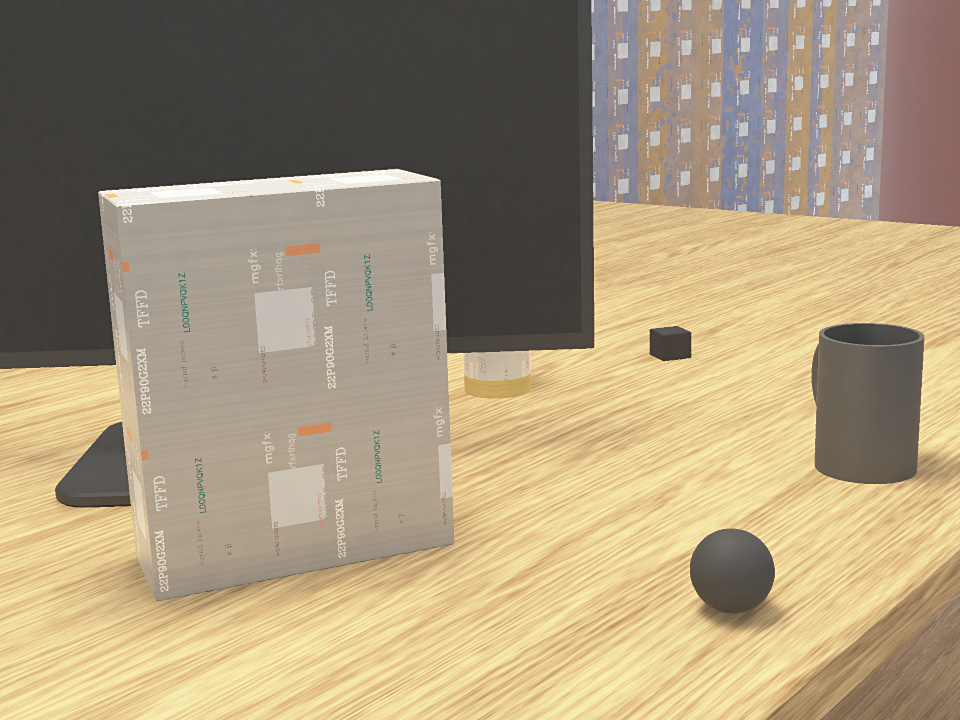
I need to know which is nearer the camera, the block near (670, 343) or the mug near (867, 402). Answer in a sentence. For the block near (670, 343) versus the mug near (867, 402), closer to the camera is the mug.
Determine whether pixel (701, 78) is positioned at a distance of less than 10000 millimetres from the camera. Yes.
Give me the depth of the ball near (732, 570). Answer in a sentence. Relative to the camera, the ball near (732, 570) sits at a depth of 639 millimetres.
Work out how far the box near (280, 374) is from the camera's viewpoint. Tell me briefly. The depth of the box near (280, 374) is 694 millimetres.
